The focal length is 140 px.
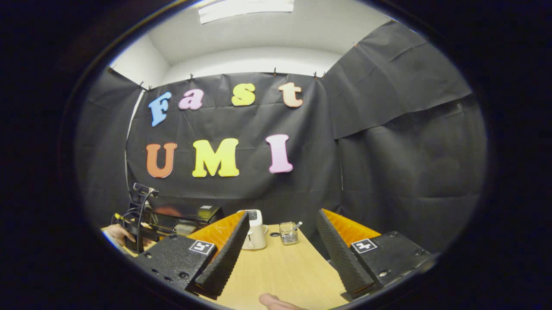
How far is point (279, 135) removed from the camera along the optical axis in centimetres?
94.7

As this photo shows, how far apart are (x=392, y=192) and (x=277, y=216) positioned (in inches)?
29.06

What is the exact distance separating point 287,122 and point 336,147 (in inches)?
16.84

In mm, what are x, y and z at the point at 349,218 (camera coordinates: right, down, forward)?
(514, 494, 804)

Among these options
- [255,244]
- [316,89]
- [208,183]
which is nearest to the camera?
[255,244]

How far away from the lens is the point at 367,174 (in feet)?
2.262

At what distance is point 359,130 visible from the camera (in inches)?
28.56

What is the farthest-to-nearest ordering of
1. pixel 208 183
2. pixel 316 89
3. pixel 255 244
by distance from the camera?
pixel 316 89, pixel 208 183, pixel 255 244

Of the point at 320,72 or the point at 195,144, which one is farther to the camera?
the point at 320,72

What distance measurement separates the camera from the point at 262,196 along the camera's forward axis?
87.9 centimetres

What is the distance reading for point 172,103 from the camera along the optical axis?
83.3cm

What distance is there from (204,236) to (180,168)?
99.1 cm

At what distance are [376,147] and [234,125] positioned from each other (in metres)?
0.932

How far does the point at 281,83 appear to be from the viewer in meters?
1.022

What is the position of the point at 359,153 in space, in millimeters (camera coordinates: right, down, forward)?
(510, -37, 755)

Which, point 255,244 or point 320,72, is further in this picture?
point 320,72

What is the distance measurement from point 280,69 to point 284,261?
5.180 feet

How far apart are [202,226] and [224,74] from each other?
126.9 centimetres

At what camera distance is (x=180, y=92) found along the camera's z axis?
85.6 cm

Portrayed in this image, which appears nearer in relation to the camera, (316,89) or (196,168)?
(196,168)

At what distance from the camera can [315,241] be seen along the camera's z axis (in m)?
0.869

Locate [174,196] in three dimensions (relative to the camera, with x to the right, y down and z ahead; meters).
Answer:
(-0.776, 0.330, 0.780)

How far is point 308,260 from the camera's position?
0.388 meters
